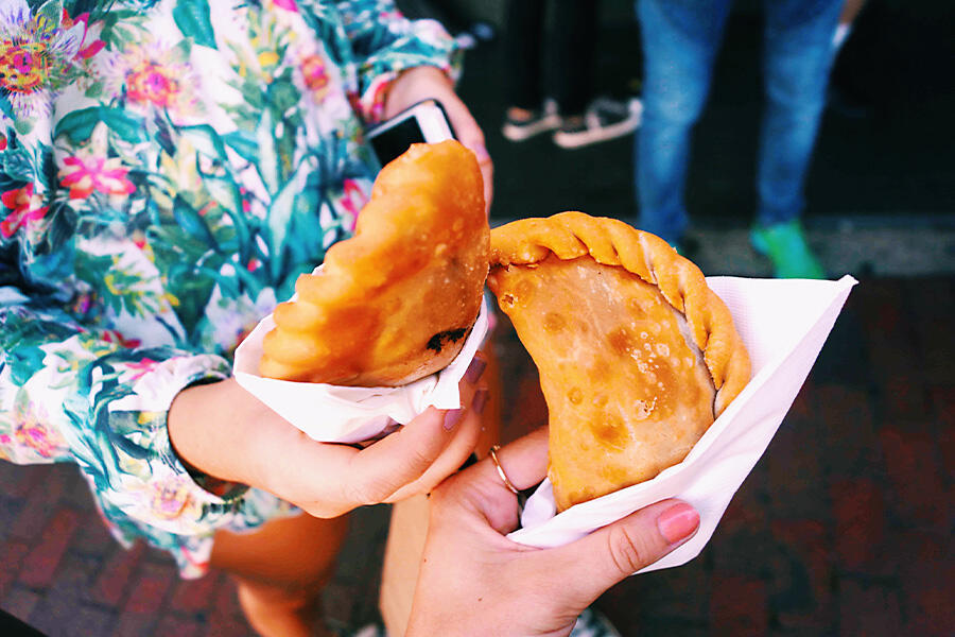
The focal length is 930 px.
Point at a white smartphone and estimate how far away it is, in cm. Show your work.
Position in the image: (410, 130)
Edge pixels: (371, 145), (446, 115)
Apparent size = √((446 - 371)² + (145 - 115)²) = 81 px
True size ≈ 6.5 cm
Distance = focal length · true size / apparent size = 930 · 6.5 / 81 = 74.6 cm
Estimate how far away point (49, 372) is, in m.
0.604
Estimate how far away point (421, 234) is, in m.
0.488
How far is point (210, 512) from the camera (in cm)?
64.8
